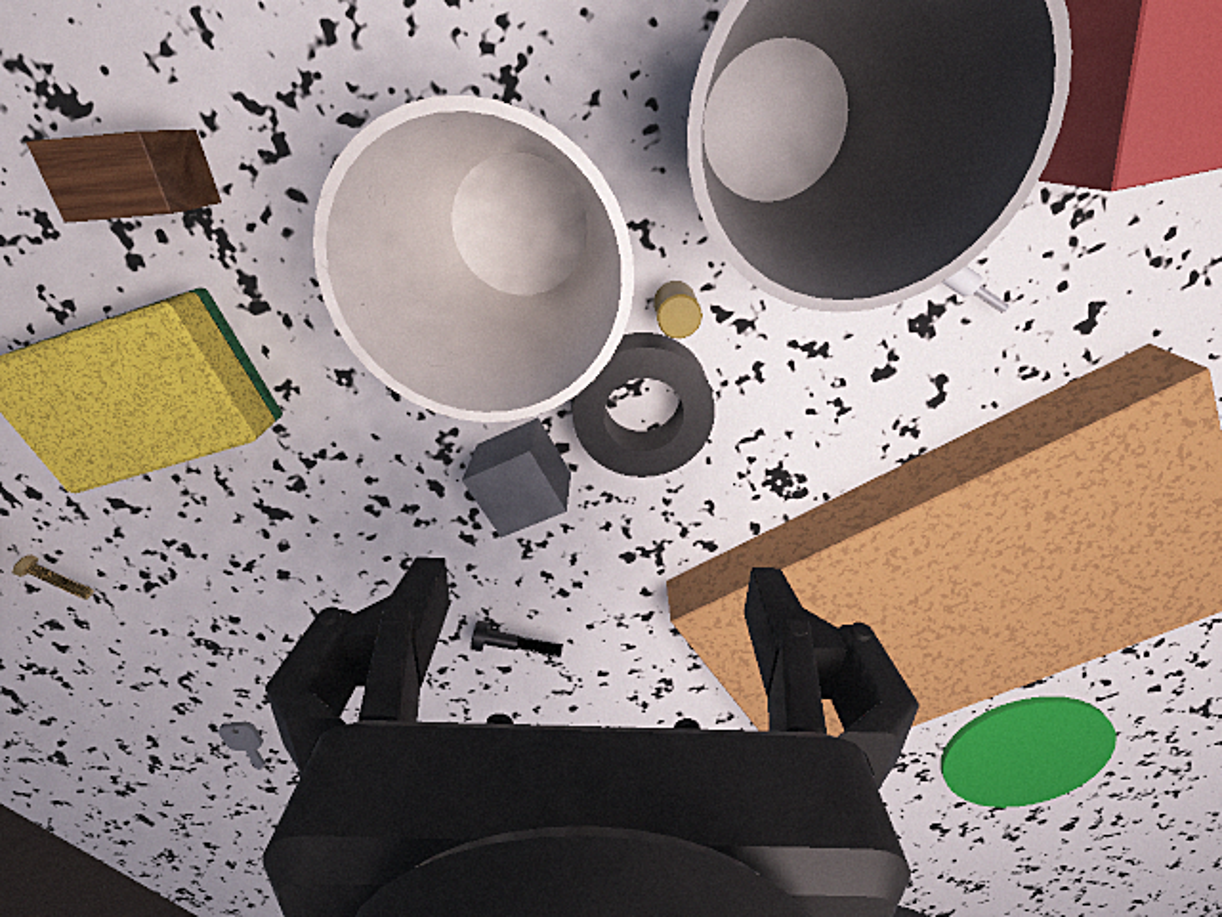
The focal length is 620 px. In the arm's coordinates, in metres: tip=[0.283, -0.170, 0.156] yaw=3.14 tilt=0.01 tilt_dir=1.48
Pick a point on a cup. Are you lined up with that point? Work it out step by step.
Cup: pixel (474, 258)
Going straight down, the gripper lands at: (603, 437)
Gap right in the picture ≈ -0.050 m
Gap up in the picture ≈ 0.066 m
Picture right, in the arm's axes = (cos(yaw), sin(yaw)) = (cos(3.14), sin(3.14)) = (-1.000, 0.002)
Picture up, in the arm's axes = (-sin(yaw), cos(yaw)) = (-0.002, -1.000)
Move = gap right × picture right + gap up × picture up = -0.050 × (-1.000, 0.002) + 0.066 × (-0.002, -1.000) = (0.050, -0.066) m
Goal = tip + move = (0.283, -0.170) + (0.050, -0.066) = (0.333, -0.236) m
Distance to move = √(0.050² + (-0.066)²) = 0.083 m
Lined up (within 0.02 m)? 0.083 ≥ 0.02, so no
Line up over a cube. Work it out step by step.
Cube: pixel (518, 478)
Going straight down, the gripper lands at: (603, 437)
Gap right in the picture ≈ -0.033 m
Gap up in the picture ≈ -0.013 m
Picture right, in the arm's axes = (cos(yaw), sin(yaw)) = (cos(3.14), sin(3.14)) = (-1.000, 0.002)
Picture up, in the arm's axes = (-sin(yaw), cos(yaw)) = (-0.002, -1.000)
Move = gap right × picture right + gap up × picture up = -0.033 × (-1.000, 0.002) + (-0.013) × (-0.002, -1.000) = (0.033, 0.013) m
Goal = tip + move = (0.283, -0.170) + (0.033, 0.013) = (0.316, -0.157) m
Distance to move = √(0.033² + 0.013²) = 0.035 m
Lined up before moving (within 0.02 m)? 0.035 ≥ 0.02, so no
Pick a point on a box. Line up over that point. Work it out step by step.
Box: pixel (1001, 545)
Going straight down, the gripper lands at: (603, 437)
Gap right in the picture ≈ 0.171 m
Gap up in the picture ≈ -0.040 m
Picture right, in the arm's axes = (cos(yaw), sin(yaw)) = (cos(3.14), sin(3.14)) = (-1.000, 0.002)
Picture up, in the arm's axes = (-sin(yaw), cos(yaw)) = (-0.002, -1.000)
Move = gap right × picture right + gap up × picture up = 0.171 × (-1.000, 0.002) + (-0.040) × (-0.002, -1.000) = (-0.171, 0.040) m
Goal = tip + move = (0.283, -0.170) + (-0.171, 0.040) = (0.112, -0.130) m
Distance to move = √((-0.171)² + 0.040²) = 0.176 m
Lined up before moving (within 0.02 m)? 0.176 ≥ 0.02, so no
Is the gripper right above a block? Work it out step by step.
Block: pixel (125, 174)
Going straight down, the gripper lands at: (603, 437)
Gap right in the picture ≈ -0.153 m
Gap up in the picture ≈ 0.093 m
Picture right, in the arm's axes = (cos(yaw), sin(yaw)) = (cos(3.14), sin(3.14)) = (-1.000, 0.002)
Picture up, in the arm's axes = (-sin(yaw), cos(yaw)) = (-0.002, -1.000)
Move = gap right × picture right + gap up × picture up = -0.153 × (-1.000, 0.002) + 0.093 × (-0.002, -1.000) = (0.153, -0.093) m
Goal = tip + move = (0.283, -0.170) + (0.153, -0.093) = (0.436, -0.263) m
Distance to move = √(0.153² + (-0.093)²) = 0.179 m
Lined up (within 0.02 m)? 0.179 ≥ 0.02, so no
